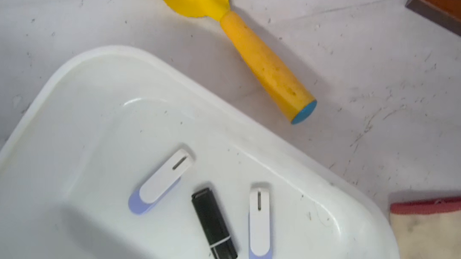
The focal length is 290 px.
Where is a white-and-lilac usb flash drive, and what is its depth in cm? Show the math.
Location: (165, 178)
Edge pixels: (131, 211), (190, 153)
Span in the image = √((190 - 131)² + (211 - 153)²) = 83 px
True span ≈ 6.4 cm
Distance = focal length · true span / span in the image = 290 · 6.4 / 83 = 22.4 cm
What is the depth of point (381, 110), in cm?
24.4
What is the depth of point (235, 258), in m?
0.225
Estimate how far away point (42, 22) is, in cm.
24.7
